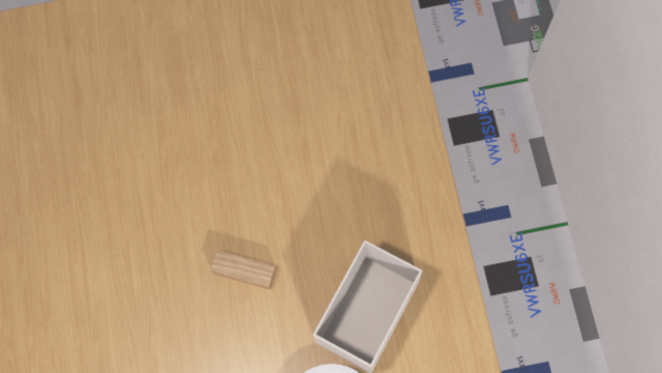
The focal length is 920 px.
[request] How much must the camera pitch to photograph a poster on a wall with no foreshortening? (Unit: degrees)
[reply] around 74°
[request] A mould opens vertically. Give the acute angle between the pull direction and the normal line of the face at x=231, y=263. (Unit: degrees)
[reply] around 0°
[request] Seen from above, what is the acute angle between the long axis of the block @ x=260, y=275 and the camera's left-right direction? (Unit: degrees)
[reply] around 16°
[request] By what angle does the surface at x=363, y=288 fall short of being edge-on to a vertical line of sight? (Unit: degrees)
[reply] around 90°
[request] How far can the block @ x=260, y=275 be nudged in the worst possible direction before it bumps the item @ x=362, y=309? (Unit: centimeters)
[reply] around 8.1 centimetres
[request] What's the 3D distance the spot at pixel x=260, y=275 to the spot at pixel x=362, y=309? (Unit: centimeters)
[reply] around 13.1 centimetres
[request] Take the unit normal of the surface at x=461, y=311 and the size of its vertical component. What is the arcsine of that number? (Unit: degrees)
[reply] around 90°
